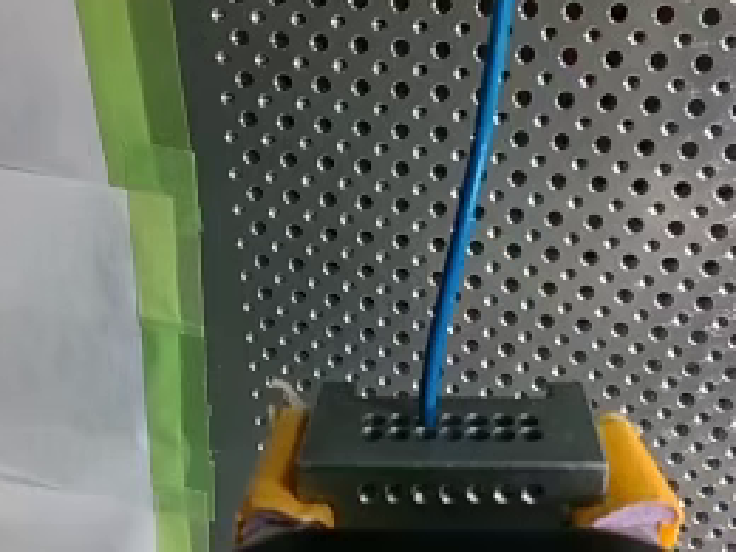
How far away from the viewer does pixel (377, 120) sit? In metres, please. 0.432
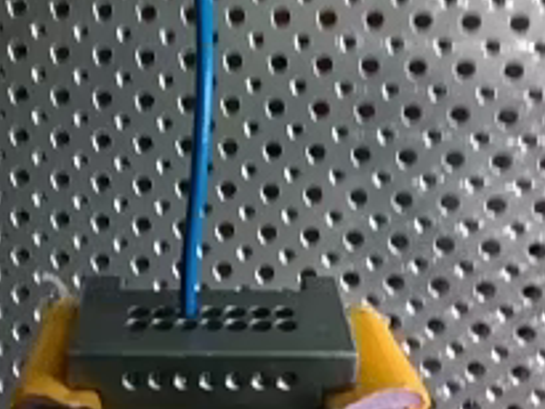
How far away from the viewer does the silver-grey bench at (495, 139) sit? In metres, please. 0.363
